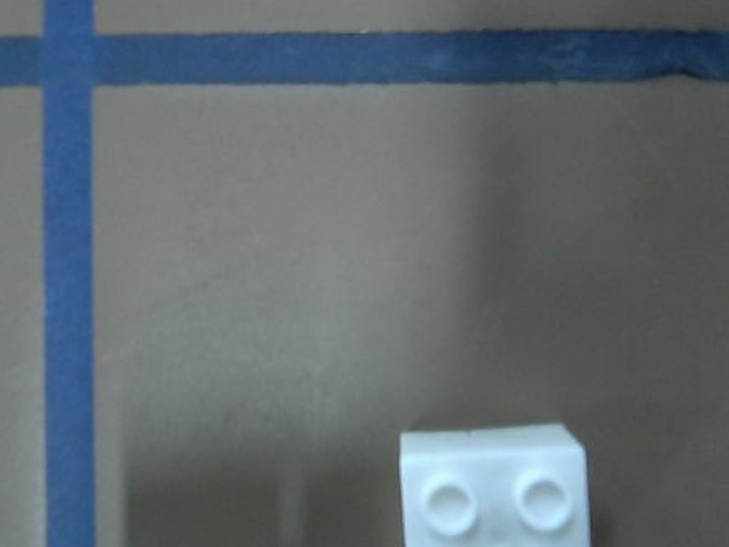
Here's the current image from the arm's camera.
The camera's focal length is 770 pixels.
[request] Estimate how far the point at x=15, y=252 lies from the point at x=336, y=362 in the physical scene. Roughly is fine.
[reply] 7 centimetres.
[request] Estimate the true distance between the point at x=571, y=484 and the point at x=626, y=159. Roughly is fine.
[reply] 6 centimetres.
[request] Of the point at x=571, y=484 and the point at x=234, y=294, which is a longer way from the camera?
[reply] The point at x=234, y=294.
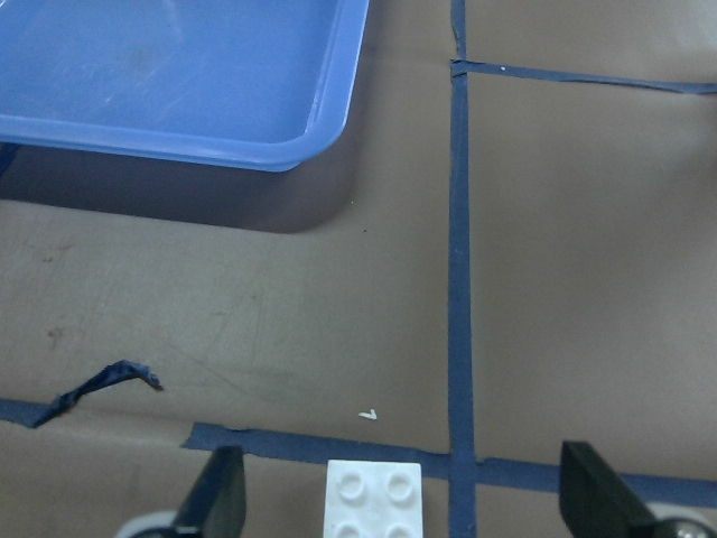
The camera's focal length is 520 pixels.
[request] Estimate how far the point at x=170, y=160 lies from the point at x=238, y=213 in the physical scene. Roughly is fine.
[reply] 5 centimetres.
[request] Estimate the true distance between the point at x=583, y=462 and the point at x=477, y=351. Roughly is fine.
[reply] 8 centimetres.
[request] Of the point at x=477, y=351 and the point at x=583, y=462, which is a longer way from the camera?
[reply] The point at x=477, y=351.
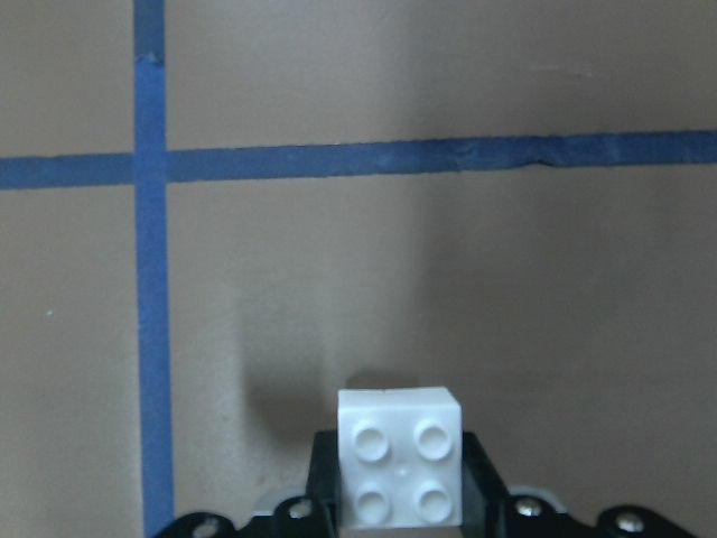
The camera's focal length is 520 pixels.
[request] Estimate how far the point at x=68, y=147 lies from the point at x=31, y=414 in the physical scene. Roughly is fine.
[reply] 9 centimetres.
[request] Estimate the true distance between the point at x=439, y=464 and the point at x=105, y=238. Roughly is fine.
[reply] 13 centimetres.
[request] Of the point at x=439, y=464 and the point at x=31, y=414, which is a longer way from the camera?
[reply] The point at x=31, y=414.
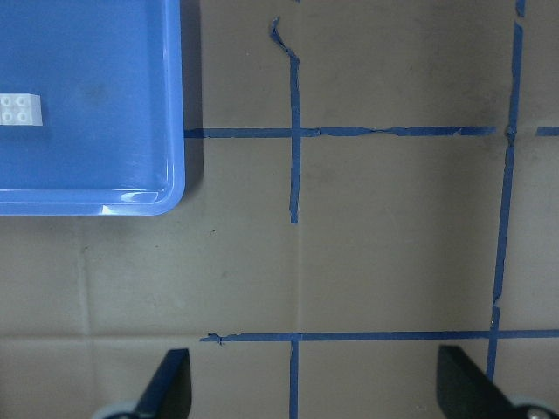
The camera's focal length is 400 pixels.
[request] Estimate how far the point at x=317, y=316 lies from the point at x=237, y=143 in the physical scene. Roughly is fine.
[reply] 22 centimetres.
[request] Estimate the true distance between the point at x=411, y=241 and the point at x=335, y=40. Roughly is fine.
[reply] 24 centimetres.
